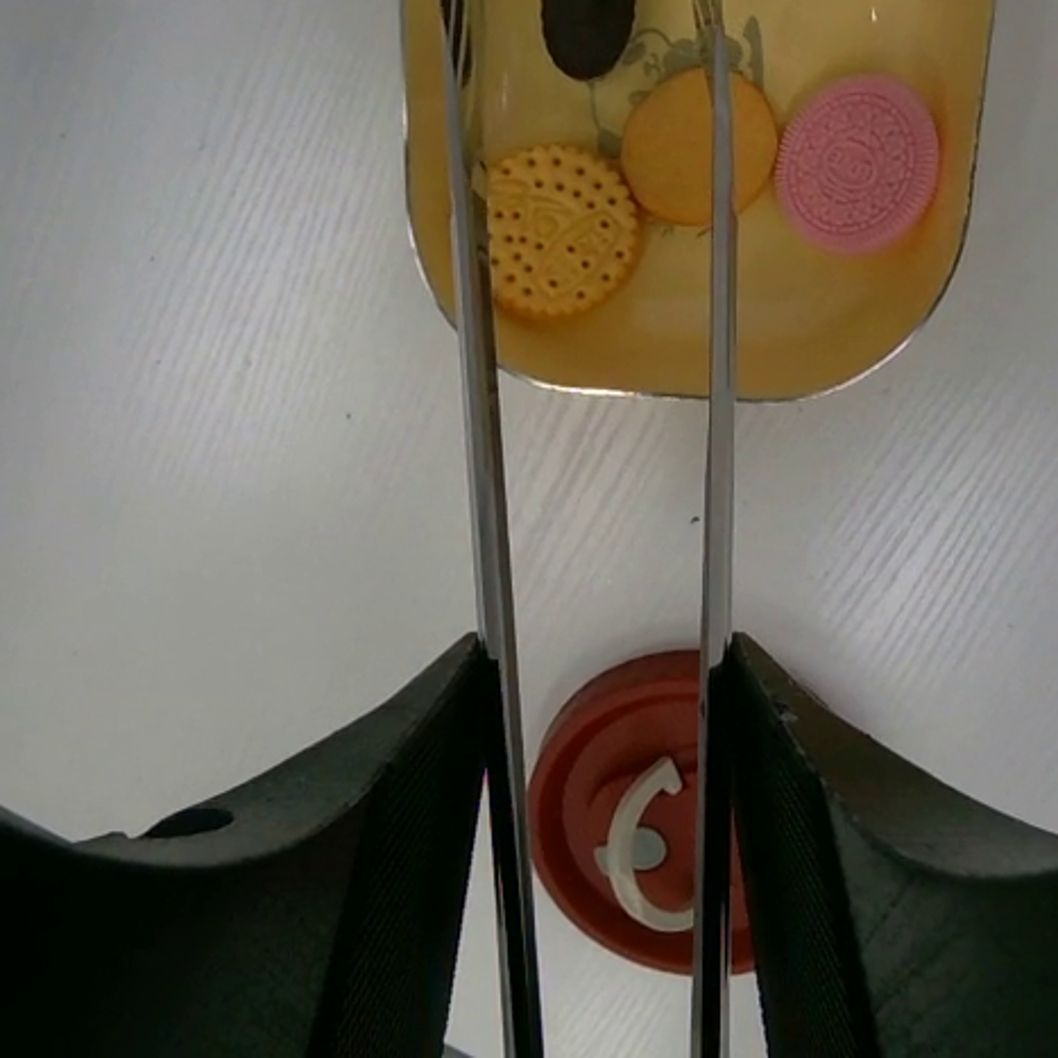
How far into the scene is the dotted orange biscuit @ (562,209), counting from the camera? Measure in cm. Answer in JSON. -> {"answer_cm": 24.4}
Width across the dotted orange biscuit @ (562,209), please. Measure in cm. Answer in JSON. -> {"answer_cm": 4.1}
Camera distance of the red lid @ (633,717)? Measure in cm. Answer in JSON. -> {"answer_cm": 29.1}
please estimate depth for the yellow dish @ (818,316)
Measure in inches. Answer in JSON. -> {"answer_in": 9.7}
